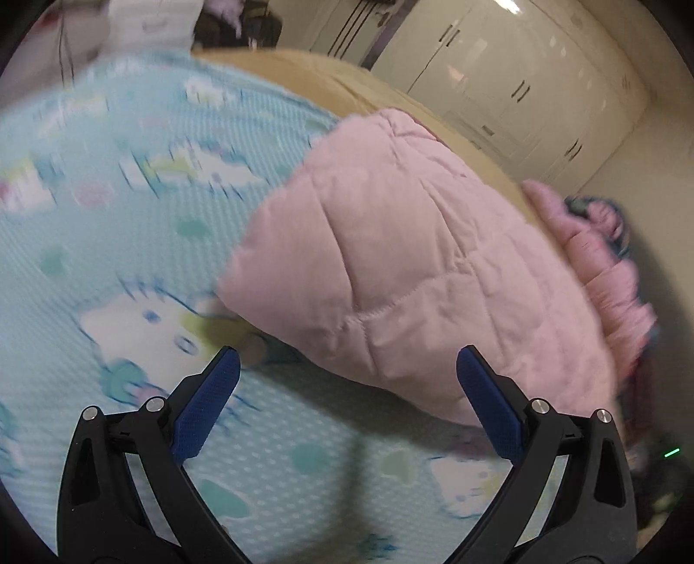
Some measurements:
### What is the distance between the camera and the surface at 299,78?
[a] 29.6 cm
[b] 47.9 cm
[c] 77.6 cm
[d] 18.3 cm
[b] 47.9 cm

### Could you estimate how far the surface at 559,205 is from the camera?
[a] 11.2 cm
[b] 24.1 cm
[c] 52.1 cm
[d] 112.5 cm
[d] 112.5 cm

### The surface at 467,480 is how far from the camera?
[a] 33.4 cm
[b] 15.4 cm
[b] 15.4 cm

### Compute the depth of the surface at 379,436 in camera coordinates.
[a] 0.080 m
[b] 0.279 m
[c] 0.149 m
[c] 0.149 m

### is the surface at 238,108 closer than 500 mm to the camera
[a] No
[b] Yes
[b] Yes

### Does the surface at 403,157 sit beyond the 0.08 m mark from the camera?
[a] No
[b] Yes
[b] Yes

